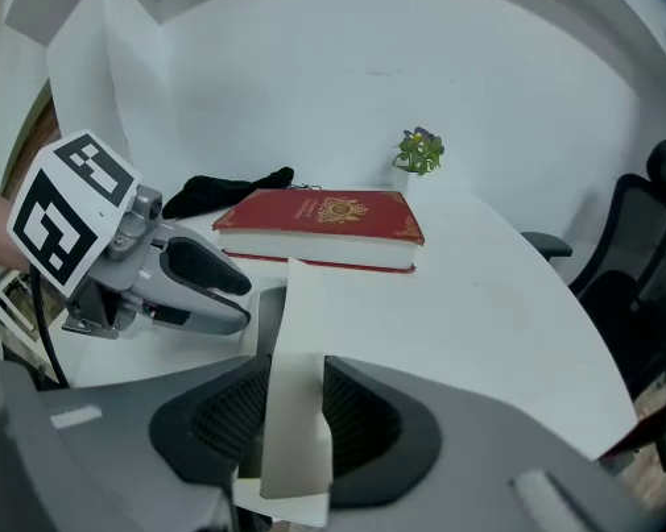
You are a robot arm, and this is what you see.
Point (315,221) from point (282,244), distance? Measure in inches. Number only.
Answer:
2.0
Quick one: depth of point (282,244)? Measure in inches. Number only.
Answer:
9.7
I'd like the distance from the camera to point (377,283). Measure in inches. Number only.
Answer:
9.2
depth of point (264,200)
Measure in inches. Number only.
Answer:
12.1
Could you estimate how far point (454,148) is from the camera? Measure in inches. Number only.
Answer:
17.0
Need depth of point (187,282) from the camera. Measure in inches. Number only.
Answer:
4.9
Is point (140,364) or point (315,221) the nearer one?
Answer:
point (140,364)
